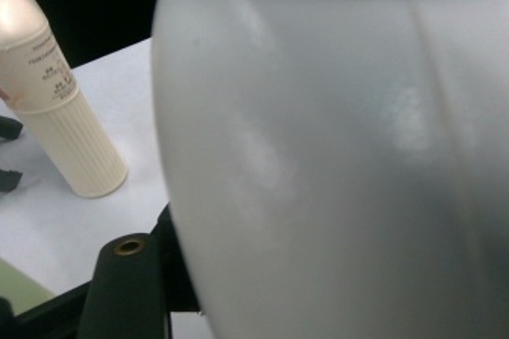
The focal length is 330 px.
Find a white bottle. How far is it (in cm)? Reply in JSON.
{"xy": [12, 52], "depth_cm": 21.7}
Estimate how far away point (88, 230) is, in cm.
30.9
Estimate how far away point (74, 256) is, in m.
0.292
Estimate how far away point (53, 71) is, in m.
0.239
